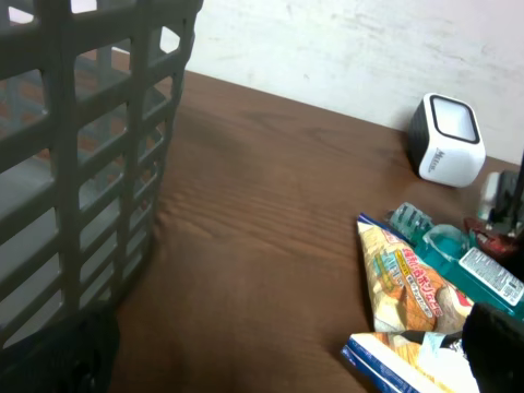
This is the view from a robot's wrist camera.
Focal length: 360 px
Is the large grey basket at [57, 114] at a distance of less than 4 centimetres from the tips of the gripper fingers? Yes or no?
No.

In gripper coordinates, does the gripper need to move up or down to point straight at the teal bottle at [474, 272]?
Down.

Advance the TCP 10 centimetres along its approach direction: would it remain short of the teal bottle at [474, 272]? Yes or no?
Yes.

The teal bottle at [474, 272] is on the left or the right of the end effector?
right

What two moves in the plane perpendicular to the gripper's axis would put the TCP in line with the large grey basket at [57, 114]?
6.1 centimetres to the left and 5.1 centimetres up.

